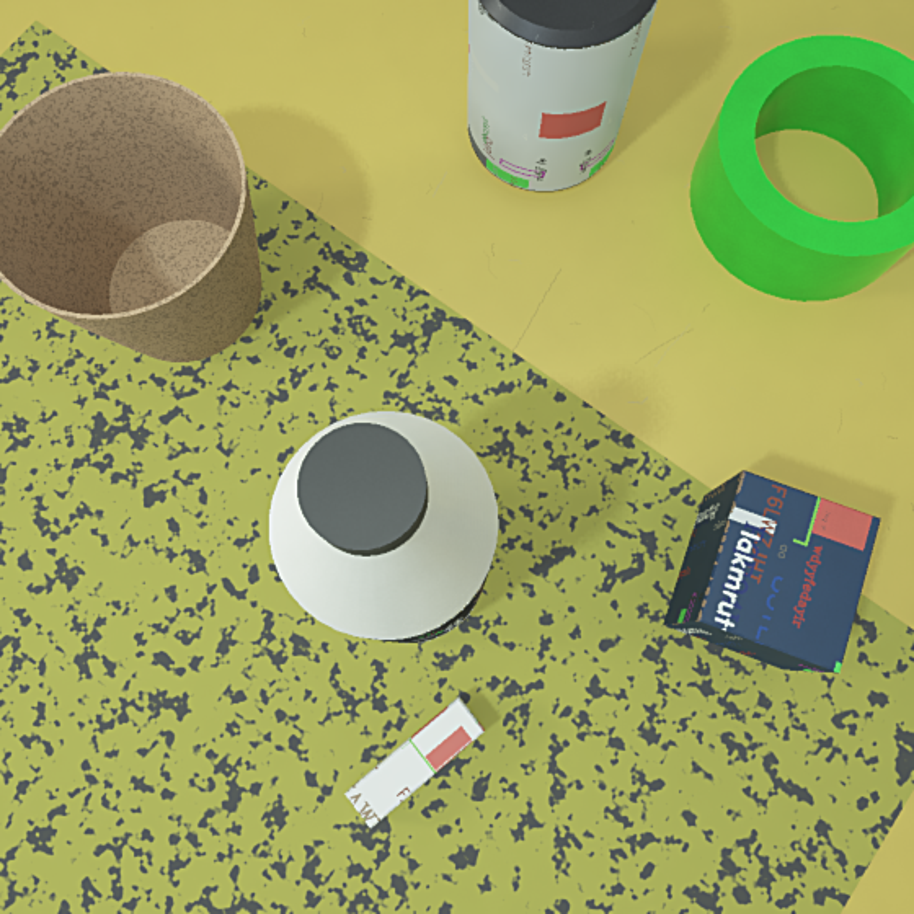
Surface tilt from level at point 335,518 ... 0°
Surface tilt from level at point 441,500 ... 61°
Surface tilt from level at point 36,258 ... 81°
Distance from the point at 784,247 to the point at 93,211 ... 304mm
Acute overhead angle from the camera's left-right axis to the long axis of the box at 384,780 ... 39°
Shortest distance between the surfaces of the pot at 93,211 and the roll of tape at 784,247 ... 200mm
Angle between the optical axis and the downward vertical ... 13°
